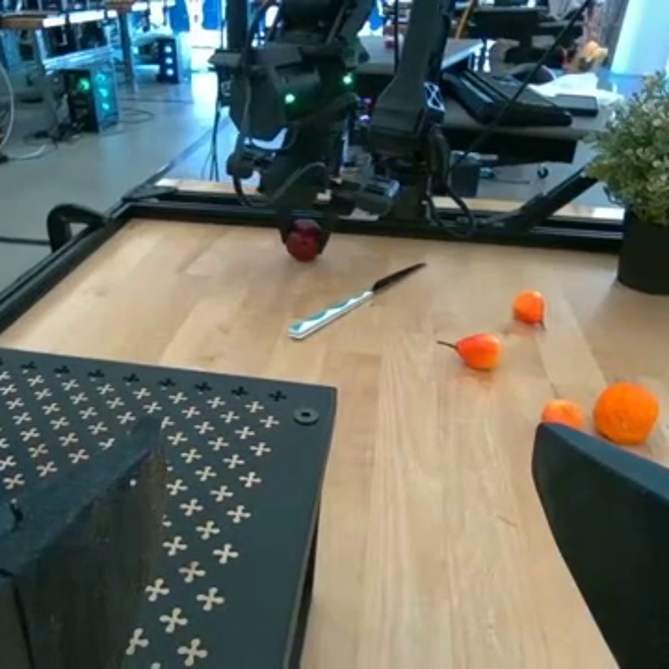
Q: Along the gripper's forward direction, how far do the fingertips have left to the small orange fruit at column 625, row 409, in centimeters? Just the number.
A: 28.1
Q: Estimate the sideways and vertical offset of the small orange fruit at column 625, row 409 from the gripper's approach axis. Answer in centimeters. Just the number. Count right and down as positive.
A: 22.1, 13.3
